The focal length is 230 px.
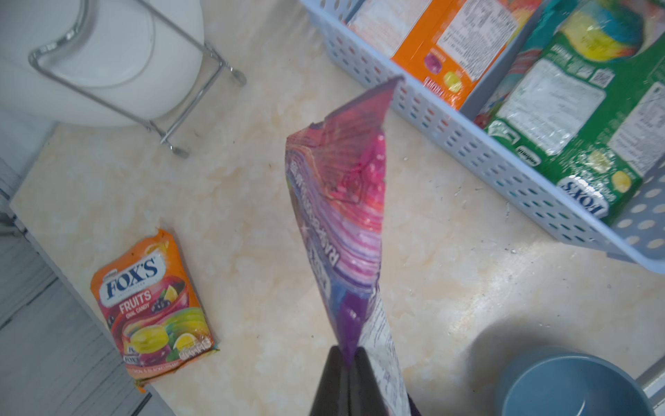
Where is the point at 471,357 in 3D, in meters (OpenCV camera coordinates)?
(0.138, 0.134, 0.244)

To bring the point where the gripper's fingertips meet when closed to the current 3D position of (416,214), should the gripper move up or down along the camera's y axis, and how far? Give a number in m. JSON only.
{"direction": "up", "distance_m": 0.056}

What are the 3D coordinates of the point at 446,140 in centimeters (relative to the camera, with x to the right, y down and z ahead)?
(10.0, -7.0, 21.9)

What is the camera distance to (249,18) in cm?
27.2

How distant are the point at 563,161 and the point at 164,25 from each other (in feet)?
1.161

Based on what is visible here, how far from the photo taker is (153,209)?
30.0 cm

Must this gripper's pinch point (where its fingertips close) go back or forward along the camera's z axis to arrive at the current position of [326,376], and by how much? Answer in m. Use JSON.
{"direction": "back", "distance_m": 0.022}

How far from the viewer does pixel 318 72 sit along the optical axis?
0.859ft

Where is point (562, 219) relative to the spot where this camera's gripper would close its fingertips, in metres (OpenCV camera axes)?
(0.177, -0.051, 0.090)

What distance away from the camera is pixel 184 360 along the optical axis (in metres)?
0.277

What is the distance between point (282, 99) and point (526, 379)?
376 mm

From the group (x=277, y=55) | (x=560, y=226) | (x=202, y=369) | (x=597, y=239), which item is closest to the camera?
(x=597, y=239)

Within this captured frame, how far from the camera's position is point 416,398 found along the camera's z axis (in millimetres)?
254

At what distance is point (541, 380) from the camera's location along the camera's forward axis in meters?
0.228

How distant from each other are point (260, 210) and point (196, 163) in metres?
0.101

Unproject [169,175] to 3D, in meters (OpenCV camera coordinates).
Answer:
(-0.218, -0.053, 0.295)

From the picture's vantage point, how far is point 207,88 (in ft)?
0.917

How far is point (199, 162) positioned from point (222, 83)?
0.309 feet

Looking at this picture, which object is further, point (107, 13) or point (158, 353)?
point (158, 353)

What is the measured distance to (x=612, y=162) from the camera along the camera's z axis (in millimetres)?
181

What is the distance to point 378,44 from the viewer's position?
21.3cm

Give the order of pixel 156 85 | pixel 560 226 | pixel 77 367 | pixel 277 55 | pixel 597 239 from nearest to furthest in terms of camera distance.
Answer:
pixel 597 239 → pixel 560 226 → pixel 156 85 → pixel 277 55 → pixel 77 367

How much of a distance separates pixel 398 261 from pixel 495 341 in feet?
0.406

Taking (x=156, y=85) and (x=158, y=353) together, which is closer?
(x=156, y=85)

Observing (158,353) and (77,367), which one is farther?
(77,367)

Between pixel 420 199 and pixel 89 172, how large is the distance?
0.433m

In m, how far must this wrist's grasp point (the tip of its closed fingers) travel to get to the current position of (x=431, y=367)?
0.208
